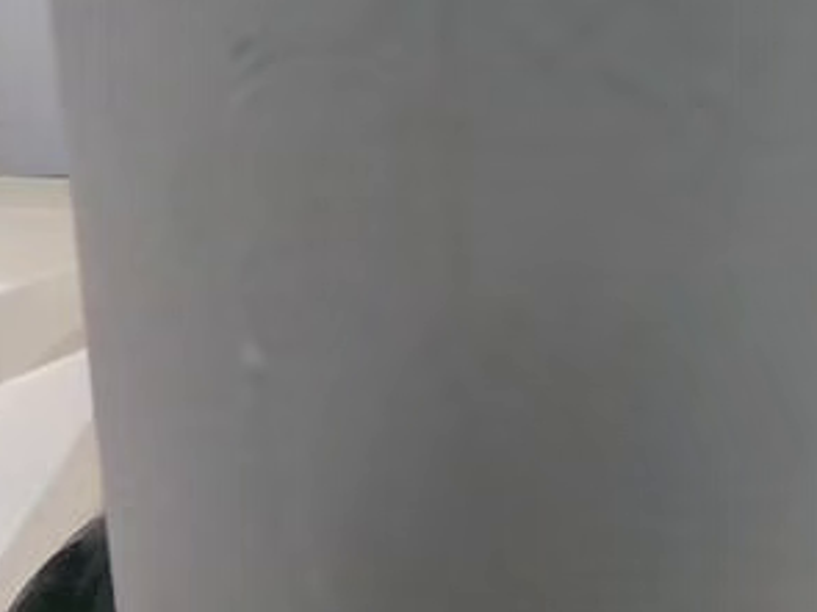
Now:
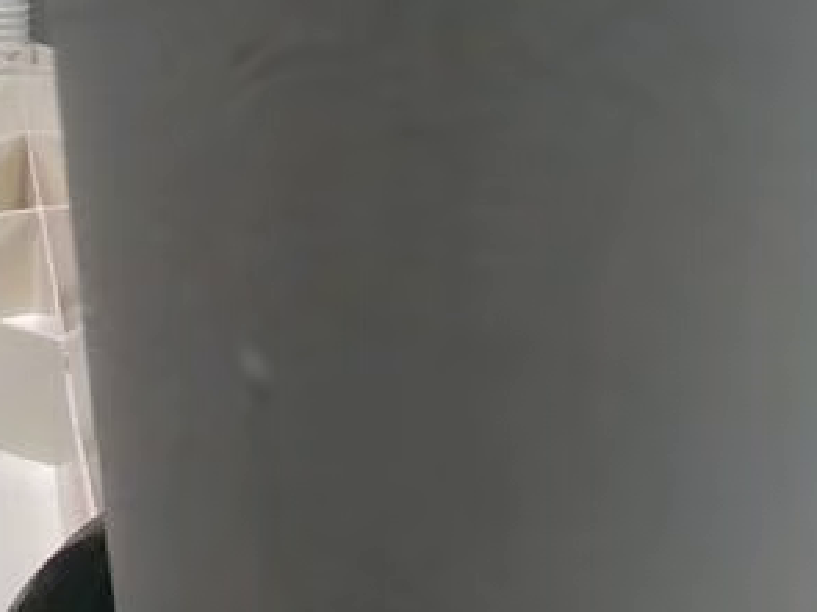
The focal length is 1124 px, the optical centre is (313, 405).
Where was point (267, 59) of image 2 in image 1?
moved
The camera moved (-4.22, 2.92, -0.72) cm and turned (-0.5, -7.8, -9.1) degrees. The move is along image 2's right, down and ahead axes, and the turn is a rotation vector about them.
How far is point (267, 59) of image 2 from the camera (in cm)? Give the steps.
In image 1: it moved, so can't triangulate
Estimated depth ≈ 5.0 cm
